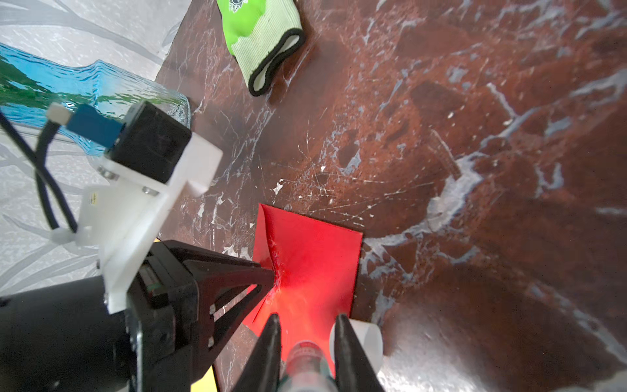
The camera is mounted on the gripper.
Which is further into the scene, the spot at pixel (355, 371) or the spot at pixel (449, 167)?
the spot at pixel (449, 167)
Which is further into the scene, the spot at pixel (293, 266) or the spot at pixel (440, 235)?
the spot at pixel (293, 266)
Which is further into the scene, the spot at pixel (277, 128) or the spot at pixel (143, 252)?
the spot at pixel (277, 128)
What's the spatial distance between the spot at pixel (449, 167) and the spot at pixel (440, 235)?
33mm
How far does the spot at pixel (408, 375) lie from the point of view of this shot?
118mm
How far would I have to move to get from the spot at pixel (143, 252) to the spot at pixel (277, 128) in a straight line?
142mm
